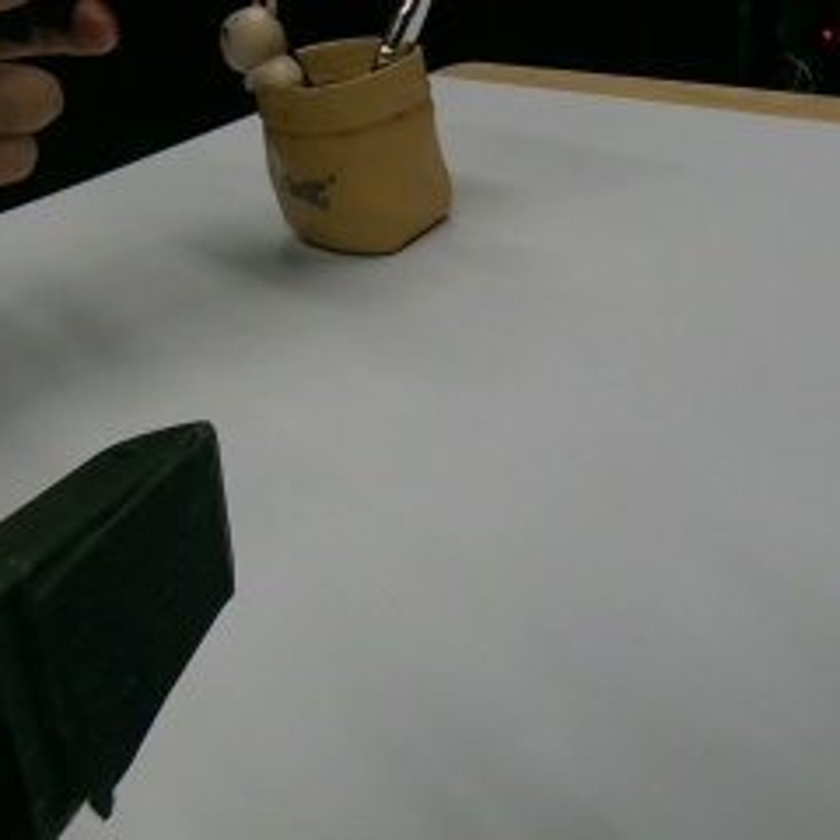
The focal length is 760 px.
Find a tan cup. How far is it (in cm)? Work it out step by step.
Location: (362, 183)
Edges: (267, 166), (435, 131)
Apparent size = √((435 - 267)² + (166 - 131)²) = 172 px
Physical size ≈ 7.8 cm
Depth = focal length × physical size / apparent size = 760 × 7.8 / 172 = 34.5 cm
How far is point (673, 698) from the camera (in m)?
0.161
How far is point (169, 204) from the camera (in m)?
0.434
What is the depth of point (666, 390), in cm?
24.2
